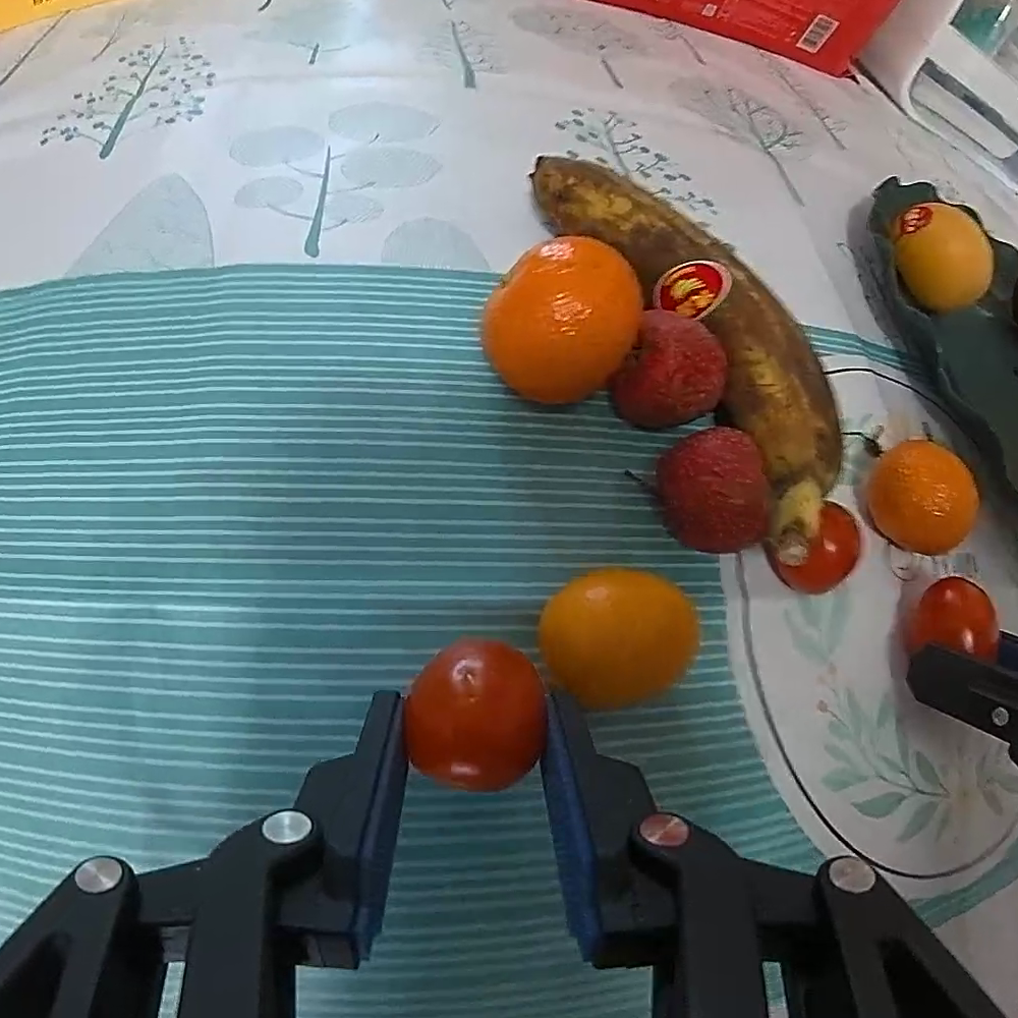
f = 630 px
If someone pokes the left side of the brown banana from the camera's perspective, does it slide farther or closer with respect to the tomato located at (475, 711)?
farther
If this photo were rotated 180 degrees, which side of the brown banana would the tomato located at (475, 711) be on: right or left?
right
